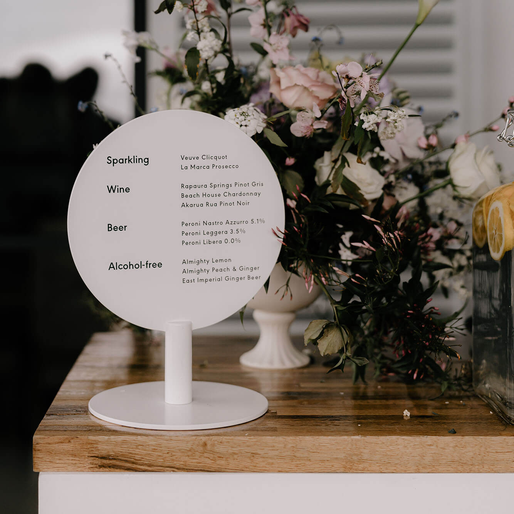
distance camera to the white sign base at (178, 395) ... 108.6 centimeters
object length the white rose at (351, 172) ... 10.2 centimeters
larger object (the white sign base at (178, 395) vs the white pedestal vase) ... the white sign base
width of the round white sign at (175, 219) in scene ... 28.6 centimeters
